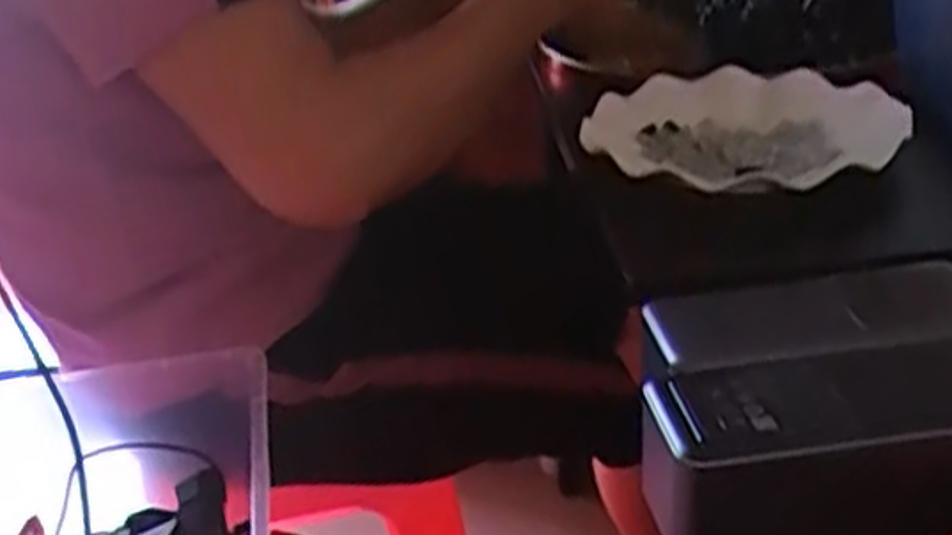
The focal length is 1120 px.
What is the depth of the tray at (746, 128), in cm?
69.3
